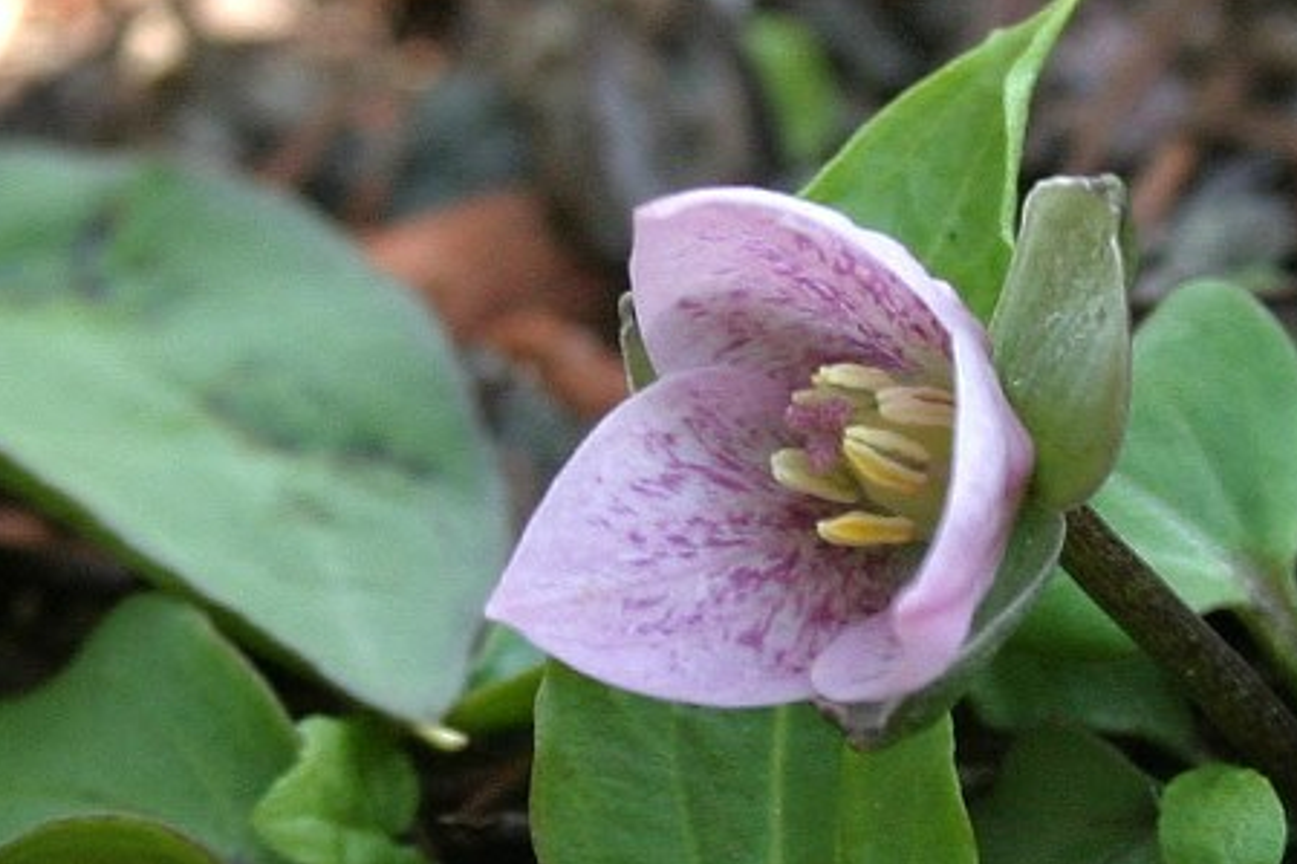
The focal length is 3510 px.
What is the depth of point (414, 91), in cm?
37.3
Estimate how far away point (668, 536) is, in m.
0.200
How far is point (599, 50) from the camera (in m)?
0.345
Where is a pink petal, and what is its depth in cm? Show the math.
Pixel: (688, 553)
Edge pixels: (535, 510), (882, 608)
Apparent span = √((882 − 535)² + (608 − 510)²) = 361 px
Physical span ≈ 2.0 cm
Distance = focal length × physical span / apparent span = 3510 × 2.0 / 361 = 19.4 cm
